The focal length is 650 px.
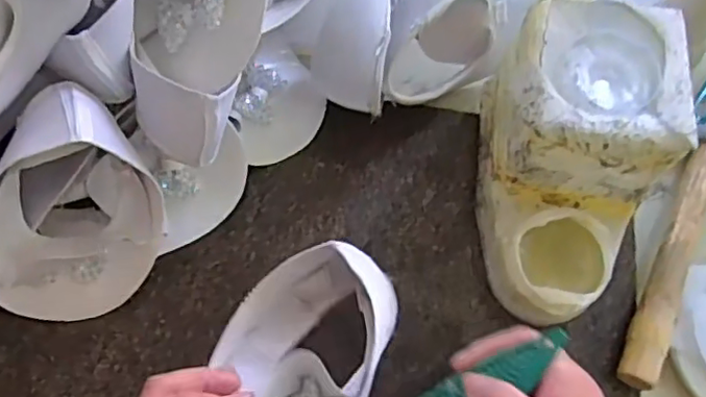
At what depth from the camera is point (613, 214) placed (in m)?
0.493

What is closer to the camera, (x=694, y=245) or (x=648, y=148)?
(x=648, y=148)

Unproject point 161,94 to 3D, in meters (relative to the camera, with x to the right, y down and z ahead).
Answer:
(-0.124, -0.066, 0.410)

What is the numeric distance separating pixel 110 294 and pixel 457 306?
260 millimetres

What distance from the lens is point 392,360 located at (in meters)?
0.476

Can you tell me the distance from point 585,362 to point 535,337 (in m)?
0.139

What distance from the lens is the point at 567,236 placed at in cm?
48.9

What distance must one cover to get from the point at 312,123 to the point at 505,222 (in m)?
0.174

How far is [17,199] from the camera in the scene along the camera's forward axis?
0.415m

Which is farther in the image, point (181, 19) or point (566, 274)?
point (566, 274)

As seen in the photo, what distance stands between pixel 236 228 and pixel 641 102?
11.75 inches

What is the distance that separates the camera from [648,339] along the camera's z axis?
1.564ft

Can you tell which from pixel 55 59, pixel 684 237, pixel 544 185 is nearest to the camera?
pixel 55 59

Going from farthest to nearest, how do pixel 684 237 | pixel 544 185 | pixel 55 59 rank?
pixel 684 237 → pixel 544 185 → pixel 55 59

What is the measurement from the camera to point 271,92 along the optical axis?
1.765 ft

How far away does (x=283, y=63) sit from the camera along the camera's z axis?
55.0 cm

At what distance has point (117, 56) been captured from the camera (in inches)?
16.10

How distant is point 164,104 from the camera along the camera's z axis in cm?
41.2

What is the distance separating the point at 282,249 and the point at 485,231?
0.157 metres

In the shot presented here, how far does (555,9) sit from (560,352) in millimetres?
231

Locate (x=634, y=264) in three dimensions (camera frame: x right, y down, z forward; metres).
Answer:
(0.219, 0.053, 0.525)

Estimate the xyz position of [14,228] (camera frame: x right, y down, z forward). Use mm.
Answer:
(-228, 21, 417)

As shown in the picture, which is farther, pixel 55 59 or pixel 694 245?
pixel 694 245
